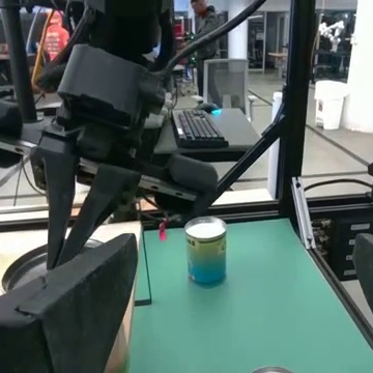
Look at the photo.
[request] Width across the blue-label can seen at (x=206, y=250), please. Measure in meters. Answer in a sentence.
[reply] To fit around the blue-label can seen at (x=206, y=250), the fingers should spread 0.063 meters.
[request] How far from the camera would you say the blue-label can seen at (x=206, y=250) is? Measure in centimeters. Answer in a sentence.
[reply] In this image, the depth of the blue-label can seen at (x=206, y=250) is roughly 53.0 centimeters.
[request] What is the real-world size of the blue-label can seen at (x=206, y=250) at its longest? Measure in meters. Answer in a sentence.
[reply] Measured end to end, the blue-label can seen at (x=206, y=250) is approximately 0.111 meters.
